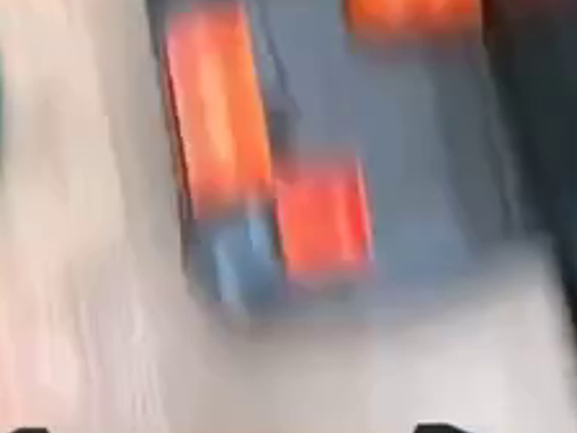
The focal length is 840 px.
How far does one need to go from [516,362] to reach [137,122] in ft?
0.560

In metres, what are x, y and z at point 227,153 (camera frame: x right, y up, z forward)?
(-0.023, 0.022, 0.302)

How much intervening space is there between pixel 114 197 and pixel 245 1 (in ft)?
0.311

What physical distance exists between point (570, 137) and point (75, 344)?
0.610 feet

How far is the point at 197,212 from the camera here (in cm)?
29.9

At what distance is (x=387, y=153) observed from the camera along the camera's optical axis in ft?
1.094

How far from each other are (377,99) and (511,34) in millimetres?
51

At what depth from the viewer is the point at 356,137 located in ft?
1.097

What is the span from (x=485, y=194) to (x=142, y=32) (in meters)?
0.149

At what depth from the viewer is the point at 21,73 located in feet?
1.098

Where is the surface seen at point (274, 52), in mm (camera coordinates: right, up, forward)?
(-7, 64, 341)

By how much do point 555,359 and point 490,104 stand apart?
0.325 ft

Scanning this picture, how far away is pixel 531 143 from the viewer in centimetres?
31.9

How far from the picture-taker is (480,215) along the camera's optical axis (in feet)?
1.078

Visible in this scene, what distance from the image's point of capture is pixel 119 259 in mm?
318

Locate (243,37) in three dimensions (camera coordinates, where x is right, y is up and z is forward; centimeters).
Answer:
(-1.8, 6.4, 31.1)

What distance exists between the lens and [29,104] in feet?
1.087

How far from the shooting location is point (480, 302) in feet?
1.065
